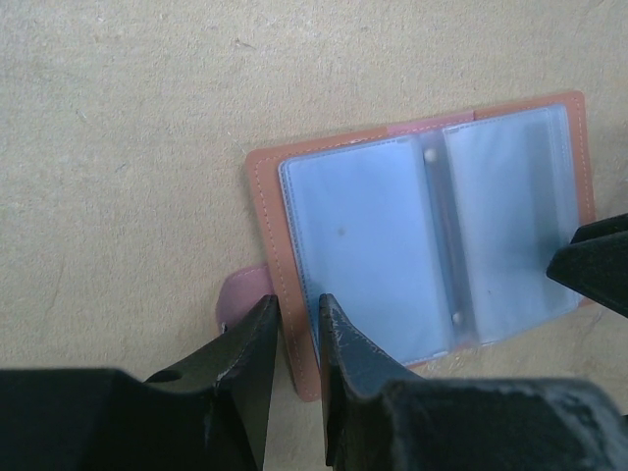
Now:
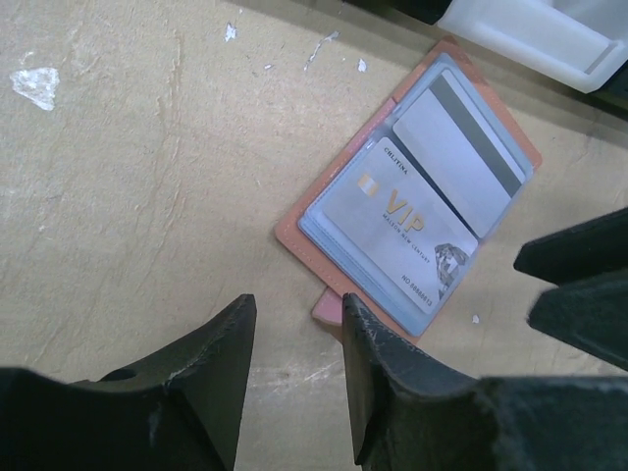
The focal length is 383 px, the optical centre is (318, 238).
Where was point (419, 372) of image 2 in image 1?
on the gripper
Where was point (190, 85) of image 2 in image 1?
out of view
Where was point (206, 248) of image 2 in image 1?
[26, 218]
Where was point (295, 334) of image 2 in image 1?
[182, 311]
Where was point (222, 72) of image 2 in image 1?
out of view
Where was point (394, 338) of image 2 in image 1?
on the gripper
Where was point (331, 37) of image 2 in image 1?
out of view
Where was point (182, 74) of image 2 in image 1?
out of view
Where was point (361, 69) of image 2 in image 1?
out of view
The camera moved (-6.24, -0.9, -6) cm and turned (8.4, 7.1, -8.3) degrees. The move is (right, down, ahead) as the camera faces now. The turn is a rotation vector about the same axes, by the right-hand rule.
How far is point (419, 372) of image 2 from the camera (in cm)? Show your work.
In image 1: it moves with the camera, so can't triangulate
Depth ≈ 7.4 cm
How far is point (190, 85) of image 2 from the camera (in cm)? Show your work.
In image 1: out of view, so can't triangulate
Depth ≈ 17.4 cm
